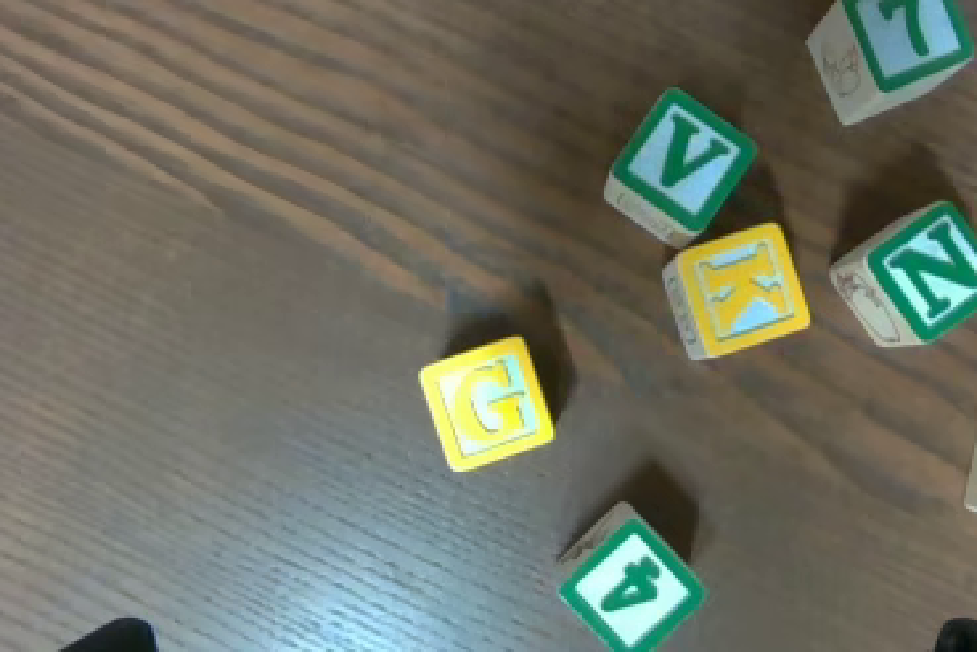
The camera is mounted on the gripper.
The breadth of the yellow block near (485, 401) is about 1.2 inches.
The estimated width of the green-edged block near (631, 592) is 1.2 inches.
The yellow block near (485, 401) has a depth from the camera of 9.2 inches.
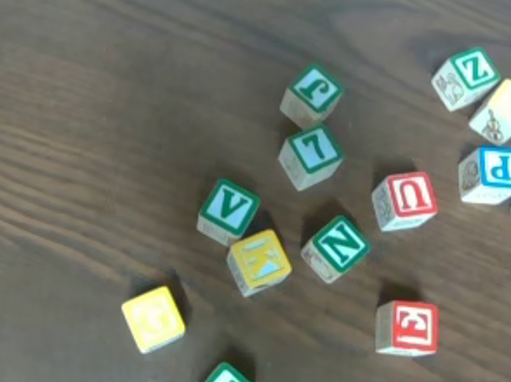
The yellow block near (157, 327) has a depth from the camera of 13.3 inches.
